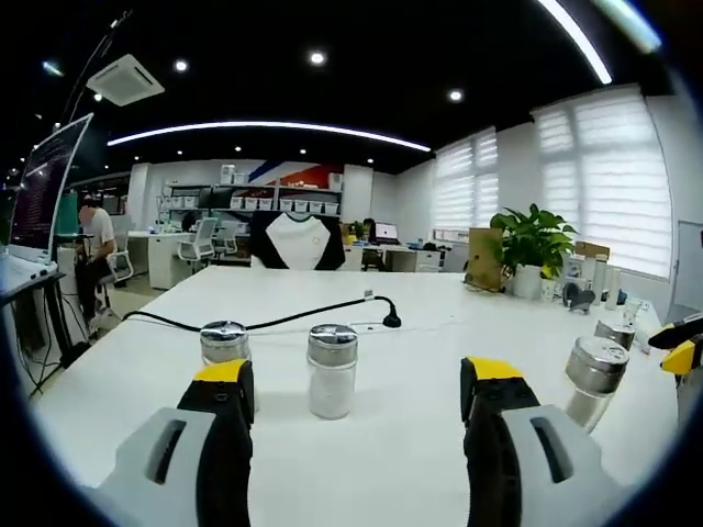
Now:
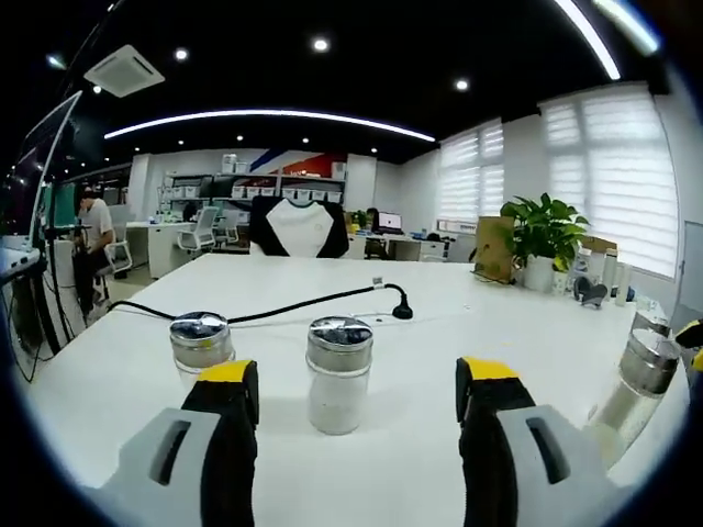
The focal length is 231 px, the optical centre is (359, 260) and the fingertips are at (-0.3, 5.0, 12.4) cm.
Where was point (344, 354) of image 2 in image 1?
[336, 351]
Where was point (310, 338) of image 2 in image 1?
[310, 341]
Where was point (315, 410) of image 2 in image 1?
[314, 399]
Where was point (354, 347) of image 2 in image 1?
[343, 346]
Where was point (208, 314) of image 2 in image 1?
[230, 323]
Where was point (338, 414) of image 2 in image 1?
[332, 401]
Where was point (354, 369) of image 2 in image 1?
[344, 363]
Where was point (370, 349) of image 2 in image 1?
[356, 348]
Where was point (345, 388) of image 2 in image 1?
[337, 379]
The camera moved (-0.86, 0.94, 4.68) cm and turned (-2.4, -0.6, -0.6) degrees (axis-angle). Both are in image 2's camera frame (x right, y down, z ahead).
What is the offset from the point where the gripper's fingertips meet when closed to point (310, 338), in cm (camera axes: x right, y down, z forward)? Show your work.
In image 1: (310, 341)
Lens distortion: small
With the camera's turn undone = (310, 341) rotated by (2.4, 0.6, 0.6) degrees = (312, 330)
Shift in y = 330 − 338 = -8 px, too small to triangulate
Depth by eye ≈ 14.0 cm
Right of the camera ≈ -3.2 cm
Down from the camera ≈ 5.0 cm
From the fingertips = (right, down, depth) − fingertips = (-3.2, 5.0, 14.0) − (-0.3, 5.0, 12.4) = (-2.9, 0.0, 1.6) cm
Is that point where the fingertips would close? no
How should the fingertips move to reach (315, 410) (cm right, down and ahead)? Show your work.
In image 1: (314, 399)
Lens distortion: large, but it mostly cancels out here
With the camera's turn undone = (314, 399) rotated by (2.4, 0.6, 0.6) degrees = (316, 385)
Shift in y = 385 − 410 = -25 px
Pixels from centre = 385 − 260 = 125 px
Depth = (focal length × move down − pixels from centre × move ahead) ÷ shift = (231 × 0.94 − 125 × 4.68) ÷ (-25) = (217.14 − 585) ÷ (-25) = -367.86 ÷ (-25) = 14.7 cm
Right of the camera ≈ -3.3 cm
Down from the camera ≈ 11.4 cm
From the fingertips = (right, down, depth) − fingertips = (-3.3, 11.4, 14.7) − (-0.3, 5.0, 12.4) = (-3.0, 6.4, 2.3) cm
Is that point where the fingertips would close? no
